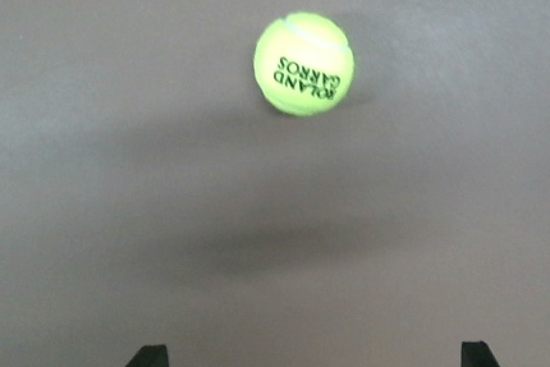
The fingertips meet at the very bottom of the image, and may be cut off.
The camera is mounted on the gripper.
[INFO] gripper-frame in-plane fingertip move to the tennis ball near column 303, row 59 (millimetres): left 17, up 115
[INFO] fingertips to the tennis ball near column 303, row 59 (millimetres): 209
